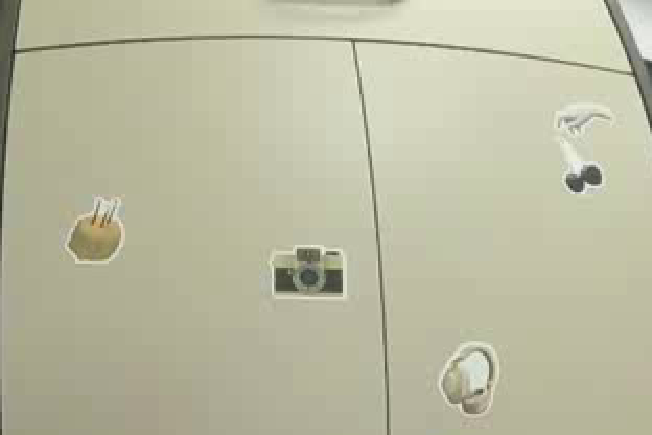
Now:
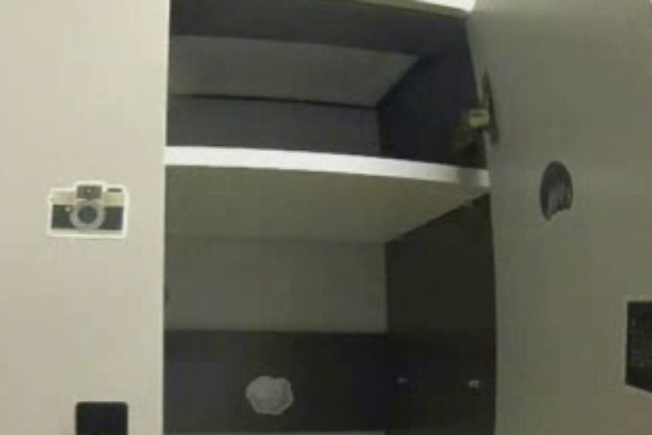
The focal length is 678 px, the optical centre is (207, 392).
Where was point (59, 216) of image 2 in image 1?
[282, 279]
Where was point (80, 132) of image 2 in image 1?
[290, 195]
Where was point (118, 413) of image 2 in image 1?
out of view
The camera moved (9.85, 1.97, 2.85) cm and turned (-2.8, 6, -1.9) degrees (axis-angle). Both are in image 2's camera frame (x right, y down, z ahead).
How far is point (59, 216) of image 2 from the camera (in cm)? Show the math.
Same point in image 1: (282, 279)
Lens distortion: too large to triangulate
Depth ≈ 40.6 cm
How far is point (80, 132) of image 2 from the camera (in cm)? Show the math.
Same point in image 1: (290, 195)
Lens distortion: too large to triangulate
Depth ≈ 40.5 cm
